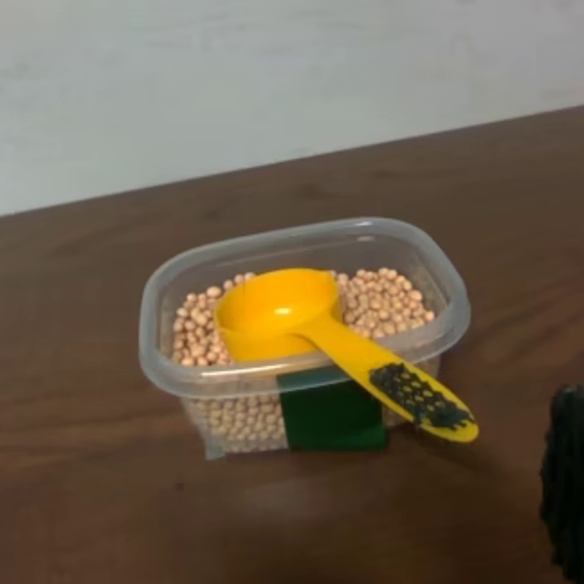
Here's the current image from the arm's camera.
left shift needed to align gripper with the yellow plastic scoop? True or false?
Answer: false
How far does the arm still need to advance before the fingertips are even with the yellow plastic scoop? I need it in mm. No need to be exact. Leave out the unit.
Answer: 205
